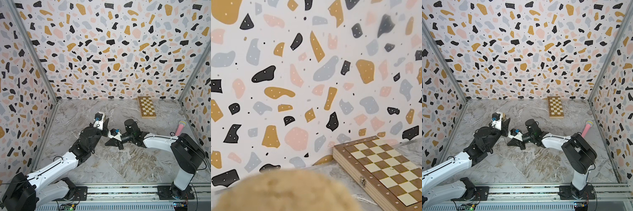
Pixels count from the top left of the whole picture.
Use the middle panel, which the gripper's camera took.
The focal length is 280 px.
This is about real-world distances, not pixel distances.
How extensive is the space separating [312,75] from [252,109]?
14.2cm

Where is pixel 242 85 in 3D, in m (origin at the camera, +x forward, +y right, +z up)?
(0.534, -0.143, 0.033)

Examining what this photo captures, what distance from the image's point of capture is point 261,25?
20.34 inches

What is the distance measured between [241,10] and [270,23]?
54mm

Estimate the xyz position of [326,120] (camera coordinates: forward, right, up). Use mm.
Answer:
(646, 20, -37)

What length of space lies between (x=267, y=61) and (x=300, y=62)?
68 millimetres

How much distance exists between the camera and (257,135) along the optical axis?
580 millimetres

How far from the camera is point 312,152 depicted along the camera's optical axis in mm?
658

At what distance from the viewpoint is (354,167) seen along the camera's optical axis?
0.59 m

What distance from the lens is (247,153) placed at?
58.2 centimetres

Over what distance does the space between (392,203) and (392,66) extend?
308mm

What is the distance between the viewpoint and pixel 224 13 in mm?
481

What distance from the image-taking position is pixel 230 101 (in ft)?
1.74

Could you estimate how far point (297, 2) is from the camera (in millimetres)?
533

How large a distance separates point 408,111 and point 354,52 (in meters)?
0.24

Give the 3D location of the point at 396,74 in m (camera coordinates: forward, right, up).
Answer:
(0.693, 0.182, 0.062)

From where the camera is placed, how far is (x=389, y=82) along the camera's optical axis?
692 mm
